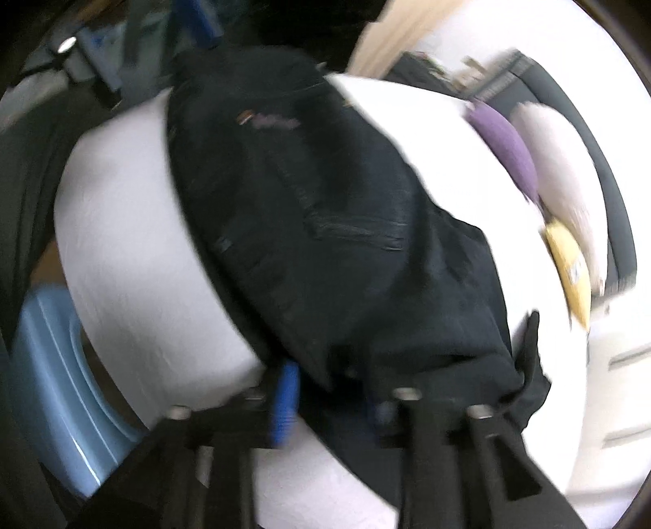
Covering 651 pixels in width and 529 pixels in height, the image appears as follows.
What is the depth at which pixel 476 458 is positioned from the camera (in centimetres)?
4.9

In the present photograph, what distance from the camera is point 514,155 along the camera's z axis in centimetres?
58.1

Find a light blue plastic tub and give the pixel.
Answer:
(49, 387)

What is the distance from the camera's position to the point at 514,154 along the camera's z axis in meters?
0.580

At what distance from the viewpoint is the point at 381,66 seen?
117.8 cm

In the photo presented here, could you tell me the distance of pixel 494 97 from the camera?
1097 millimetres
